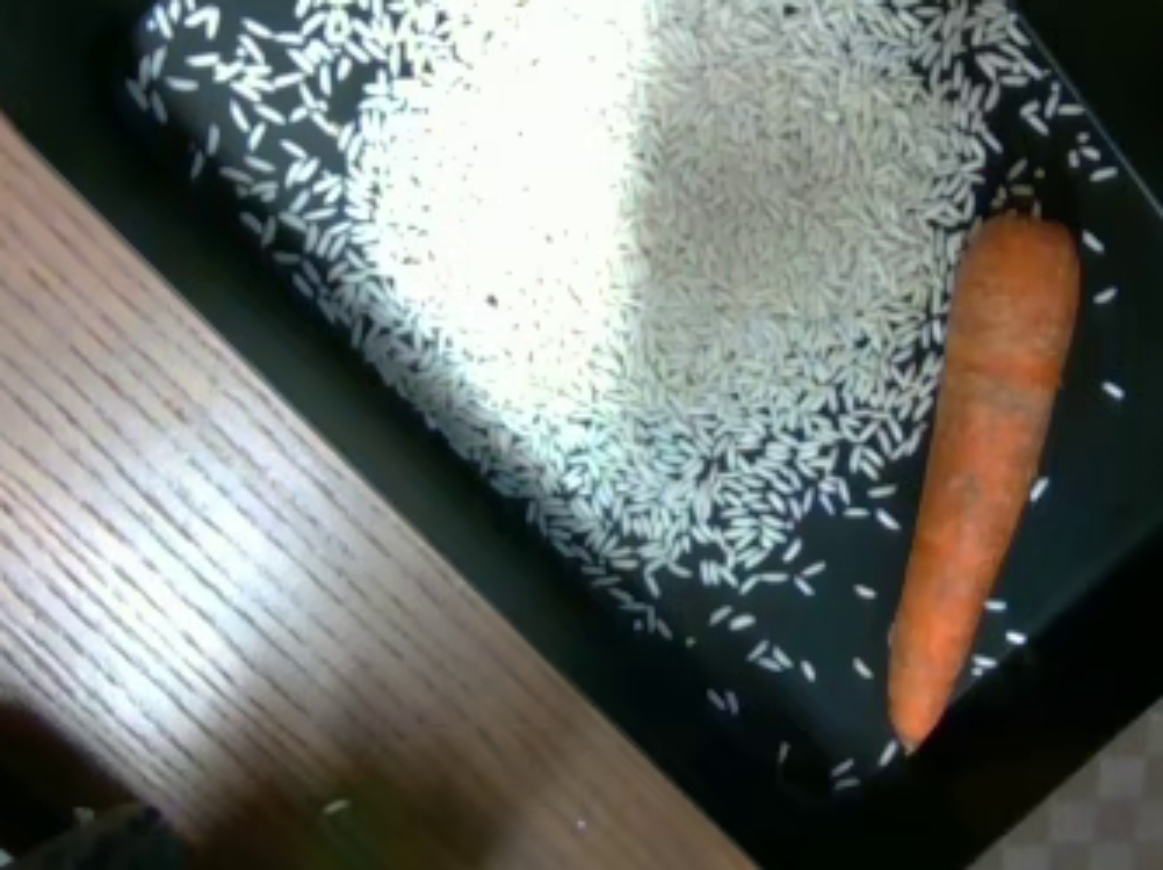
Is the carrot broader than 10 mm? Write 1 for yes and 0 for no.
1
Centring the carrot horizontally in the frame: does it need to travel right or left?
left
